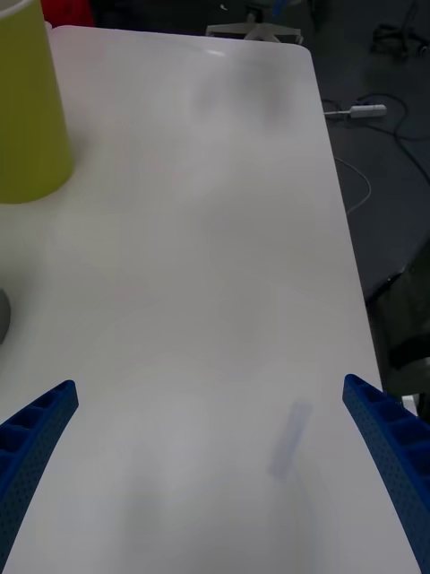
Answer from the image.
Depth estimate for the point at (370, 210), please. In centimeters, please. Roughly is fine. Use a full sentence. Seen from the camera, the point at (370, 210) lies at a depth of 171 centimetres.
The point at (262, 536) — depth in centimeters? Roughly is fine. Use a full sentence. The camera sees the point at (262, 536) at a depth of 31 centimetres.
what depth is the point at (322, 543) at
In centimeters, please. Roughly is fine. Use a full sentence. From where the picture was taken, the point at (322, 543) is about 31 centimetres away.
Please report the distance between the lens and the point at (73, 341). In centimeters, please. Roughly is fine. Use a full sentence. Relative to the camera, the point at (73, 341) sits at a depth of 40 centimetres.
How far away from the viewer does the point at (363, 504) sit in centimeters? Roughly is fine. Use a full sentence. The point at (363, 504) is at a depth of 33 centimetres.
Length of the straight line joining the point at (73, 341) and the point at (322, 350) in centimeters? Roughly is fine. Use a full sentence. The distance from the point at (73, 341) to the point at (322, 350) is 29 centimetres.
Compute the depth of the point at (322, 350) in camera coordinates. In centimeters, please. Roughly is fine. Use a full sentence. The scene depth at the point at (322, 350) is 41 centimetres.
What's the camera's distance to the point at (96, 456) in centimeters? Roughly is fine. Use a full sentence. The camera is separated from the point at (96, 456) by 34 centimetres.
